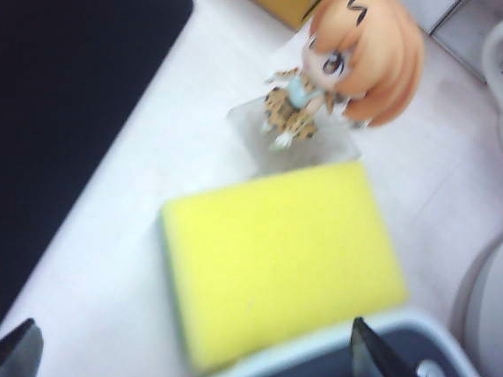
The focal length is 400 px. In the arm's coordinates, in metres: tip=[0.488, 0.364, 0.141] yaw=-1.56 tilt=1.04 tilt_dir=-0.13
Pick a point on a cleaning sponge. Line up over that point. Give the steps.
Cleaning sponge: at (284, 266)
Where the gripper would land: (163, 346)
Error right in the picture ≈ 0.046 m
Error up in the picture ≈ 0.032 m
Picture right, in the arm's axes = (cos(yaw), sin(yaw)) = (cos(-1.56), sin(-1.56)) = (0.011, -1.000)
Picture up, in the arm's axes = (-sin(yaw), cos(yaw)) = (1.000, 0.011)
Move = error right * picture right + error up * picture up = 0.046 * (0.011, -1.000) + 0.032 * (1.000, 0.011) = (0.033, -0.046) m
Target = tip + move = (0.488, 0.364) + (0.033, -0.046) = (0.521, 0.318) m
Distance to move = sqrt(0.033^2 + (-0.046)^2) = 0.057 m
Lined up before the move (within 0.02 m)? 0.057 >= 0.02, so no
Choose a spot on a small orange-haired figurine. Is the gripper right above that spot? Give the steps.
Small orange-haired figurine: at (350, 63)
Where the gripper would land: (163, 346)
Error right in the picture ≈ 0.060 m
Error up in the picture ≈ 0.104 m
Picture right, in the arm's axes = (cos(yaw), sin(yaw)) = (cos(-1.56), sin(-1.56)) = (0.011, -1.000)
Picture up, in the arm's axes = (-sin(yaw), cos(yaw)) = (1.000, 0.011)
Move = error right * picture right + error up * picture up = 0.060 * (0.011, -1.000) + 0.104 * (1.000, 0.011) = (0.105, -0.059) m
Target = tip + move = (0.488, 0.364) + (0.105, -0.059) = (0.593, 0.305) m
Distance to move = sqrt(0.105^2 + (-0.059)^2) = 0.120 m
Lined up (within 0.02 m)? 0.120 >= 0.02, so no
